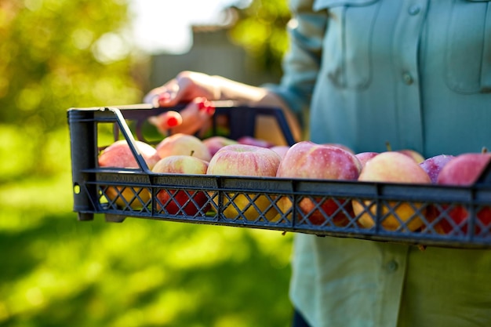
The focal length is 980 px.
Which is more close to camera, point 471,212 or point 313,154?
point 471,212

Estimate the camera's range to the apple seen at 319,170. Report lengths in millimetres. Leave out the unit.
857

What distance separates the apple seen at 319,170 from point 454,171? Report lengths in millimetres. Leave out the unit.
124

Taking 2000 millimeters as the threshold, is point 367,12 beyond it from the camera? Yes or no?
No

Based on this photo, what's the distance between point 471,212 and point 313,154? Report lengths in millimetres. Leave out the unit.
170

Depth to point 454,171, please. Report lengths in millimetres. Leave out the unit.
787

